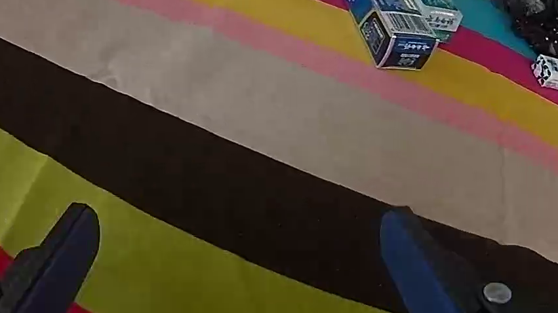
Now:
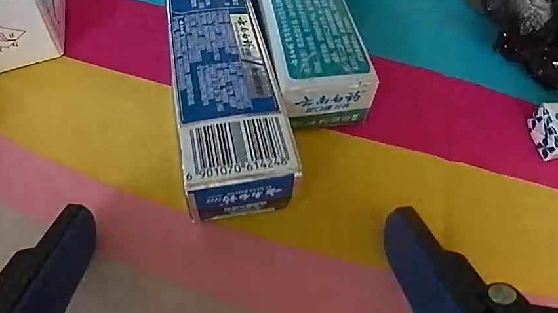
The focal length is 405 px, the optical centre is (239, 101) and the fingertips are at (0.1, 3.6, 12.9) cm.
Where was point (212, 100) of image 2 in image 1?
[392, 4]
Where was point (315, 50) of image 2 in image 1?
out of view
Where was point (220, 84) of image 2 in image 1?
[393, 0]
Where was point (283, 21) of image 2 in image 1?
out of view
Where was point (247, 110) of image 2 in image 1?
[408, 12]
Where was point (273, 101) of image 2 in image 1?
[418, 11]
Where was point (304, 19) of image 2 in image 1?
out of view
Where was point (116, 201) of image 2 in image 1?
[327, 54]
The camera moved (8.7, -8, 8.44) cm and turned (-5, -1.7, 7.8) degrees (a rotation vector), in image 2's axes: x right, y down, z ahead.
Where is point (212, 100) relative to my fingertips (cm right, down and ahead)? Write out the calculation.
Match in image 1: (392, 4)
Lens distortion: too large to triangulate
Depth ≈ 11.2 cm
Right of the camera = (x - centre x) · depth / focal length = (212 - 239) · 11.2 / 405 = -0.7 cm
Down from the camera = (y - centre y) · depth / focal length = (100 - 101) · 11.2 / 405 = 0.0 cm
Offset = (right, down, depth) - fingertips = (-0.7, 0.0, 11.2) - (0.1, 3.6, 12.9) = (-0.8, -3.6, -1.7) cm
Would closing now pinch that exact spot? no
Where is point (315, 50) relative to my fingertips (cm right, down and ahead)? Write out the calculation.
Match in image 1: out of view, so can't triangulate
Depth ≈ 12.2 cm
Right of the camera = (x - centre x) · depth / focal length = (315 - 239) · 12.2 / 405 = 2.3 cm
Down from the camera = (y - centre y) · depth / focal length = (50 - 101) · 12.2 / 405 = -1.5 cm
Offset = (right, down, depth) - fingertips = (2.3, -1.5, 12.2) - (0.1, 3.6, 12.9) = (2.2, -5.1, -0.7) cm
Would closing now pinch that exact spot? no
